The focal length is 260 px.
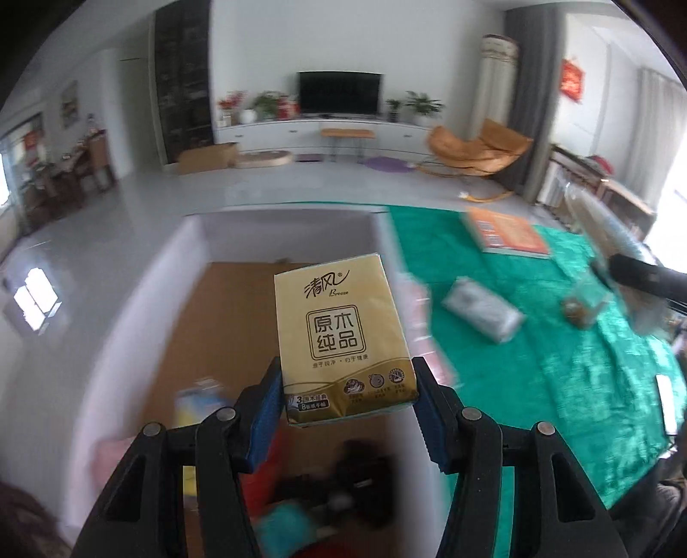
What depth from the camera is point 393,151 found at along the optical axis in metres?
2.463

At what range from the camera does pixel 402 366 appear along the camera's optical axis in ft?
0.332

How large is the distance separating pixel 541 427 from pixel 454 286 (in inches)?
14.80

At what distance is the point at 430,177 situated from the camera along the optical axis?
7.238 ft

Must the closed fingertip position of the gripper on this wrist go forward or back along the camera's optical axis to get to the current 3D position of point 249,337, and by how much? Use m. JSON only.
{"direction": "forward", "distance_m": 0.193}

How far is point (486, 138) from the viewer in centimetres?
191.4

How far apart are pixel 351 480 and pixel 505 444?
0.639ft

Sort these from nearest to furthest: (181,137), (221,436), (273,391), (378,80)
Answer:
(221,436) → (273,391) → (378,80) → (181,137)

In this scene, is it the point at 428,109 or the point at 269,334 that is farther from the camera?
the point at 428,109

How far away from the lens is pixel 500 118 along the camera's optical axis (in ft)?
6.356

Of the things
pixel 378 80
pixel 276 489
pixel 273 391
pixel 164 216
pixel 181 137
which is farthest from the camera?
pixel 181 137

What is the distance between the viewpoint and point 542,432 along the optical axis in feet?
0.197

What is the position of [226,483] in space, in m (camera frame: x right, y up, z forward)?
(-0.030, -0.046, 0.048)

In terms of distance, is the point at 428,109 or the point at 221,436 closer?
the point at 221,436

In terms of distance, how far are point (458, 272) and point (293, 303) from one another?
39.6 cm

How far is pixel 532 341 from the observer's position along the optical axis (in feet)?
1.115

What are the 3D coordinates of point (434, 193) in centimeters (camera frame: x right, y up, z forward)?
(71.1, 82.7, 196.9)

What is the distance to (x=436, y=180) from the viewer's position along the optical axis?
7.148 ft

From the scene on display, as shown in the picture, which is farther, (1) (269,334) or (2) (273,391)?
(1) (269,334)

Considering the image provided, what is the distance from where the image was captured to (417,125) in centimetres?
235.7

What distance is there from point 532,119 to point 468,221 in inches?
94.72

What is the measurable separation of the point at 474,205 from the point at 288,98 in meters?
2.147

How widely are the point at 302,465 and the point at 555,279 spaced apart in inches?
23.39

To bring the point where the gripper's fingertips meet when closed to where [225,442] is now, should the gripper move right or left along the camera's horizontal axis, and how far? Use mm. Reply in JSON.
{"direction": "left", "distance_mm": 35}

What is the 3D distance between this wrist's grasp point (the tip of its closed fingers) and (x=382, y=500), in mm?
169

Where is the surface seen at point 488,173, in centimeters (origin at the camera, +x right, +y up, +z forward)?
(110.8, 95.7, 171.4)

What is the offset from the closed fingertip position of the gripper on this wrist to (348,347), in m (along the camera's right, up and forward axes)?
(0.000, 0.013, -0.024)
